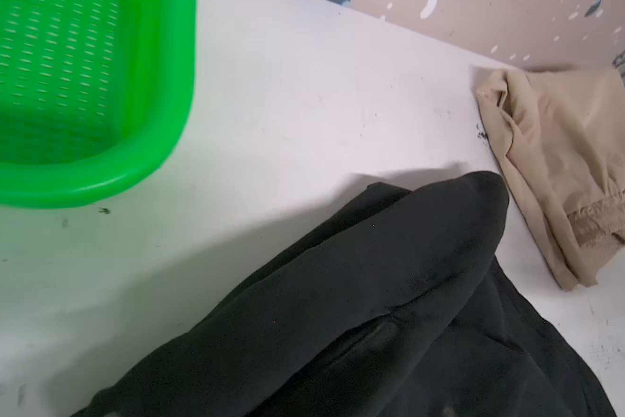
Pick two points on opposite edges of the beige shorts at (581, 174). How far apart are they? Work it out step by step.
Physical size ≈ 26.6 cm
Opposite edges: (538, 72), (615, 253)
Size in pixels = sqrt((615 - 538)^2 + (253 - 72)^2) = 197 px
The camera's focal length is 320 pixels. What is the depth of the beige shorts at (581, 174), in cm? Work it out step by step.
Depth = focal length * physical size / size in pixels = 320 * 26.6 / 197 = 43.2 cm
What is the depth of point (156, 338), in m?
0.207
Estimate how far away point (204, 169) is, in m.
0.252
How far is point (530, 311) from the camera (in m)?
0.319
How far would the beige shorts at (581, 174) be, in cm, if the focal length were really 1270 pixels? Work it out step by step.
Depth = focal length * physical size / size in pixels = 1270 * 26.6 / 197 = 171.5 cm
